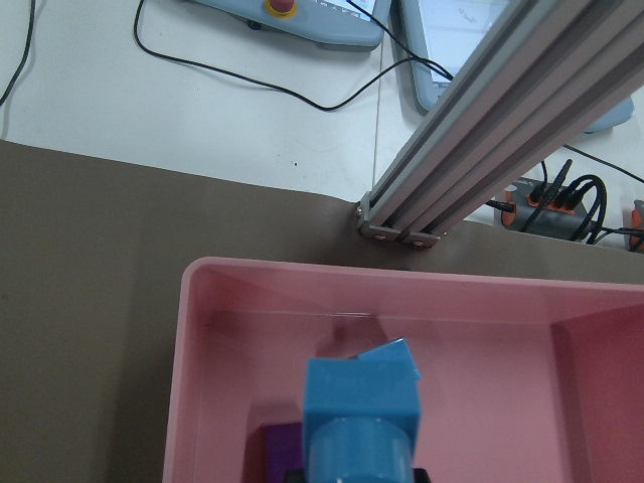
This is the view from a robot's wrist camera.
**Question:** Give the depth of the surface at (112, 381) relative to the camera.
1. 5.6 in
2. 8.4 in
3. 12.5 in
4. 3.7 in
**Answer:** 3

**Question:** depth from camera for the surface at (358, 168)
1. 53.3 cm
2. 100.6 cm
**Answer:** 1

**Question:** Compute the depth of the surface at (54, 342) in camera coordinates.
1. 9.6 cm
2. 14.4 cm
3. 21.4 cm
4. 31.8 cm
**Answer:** 4

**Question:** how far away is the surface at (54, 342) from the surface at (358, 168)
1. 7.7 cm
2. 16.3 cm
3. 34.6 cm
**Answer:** 3

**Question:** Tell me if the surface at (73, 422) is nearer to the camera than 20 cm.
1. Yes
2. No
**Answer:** 2

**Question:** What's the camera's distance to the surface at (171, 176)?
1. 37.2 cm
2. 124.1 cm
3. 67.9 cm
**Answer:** 1

